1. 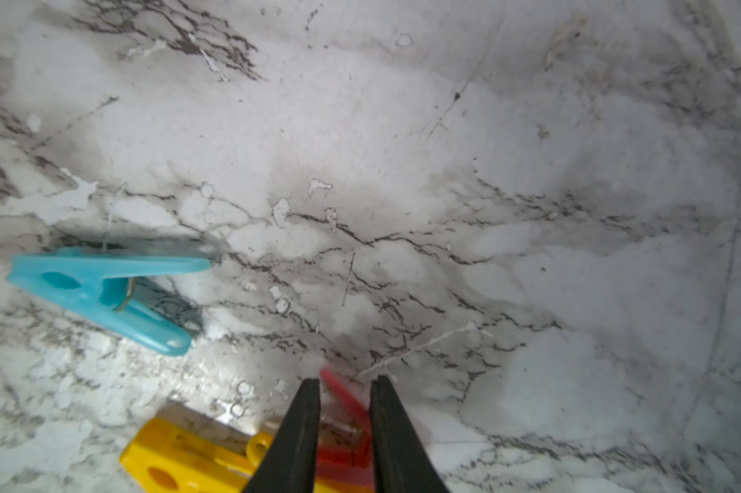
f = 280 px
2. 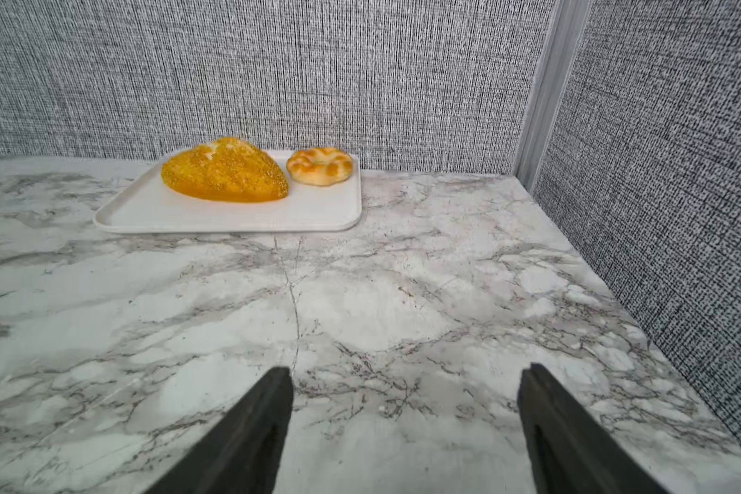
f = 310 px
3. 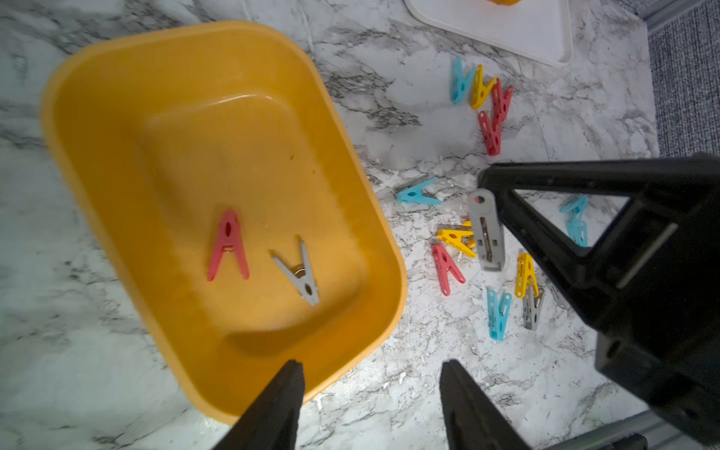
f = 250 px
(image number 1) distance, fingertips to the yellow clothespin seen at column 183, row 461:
58 mm
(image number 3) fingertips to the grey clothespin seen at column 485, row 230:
92 mm
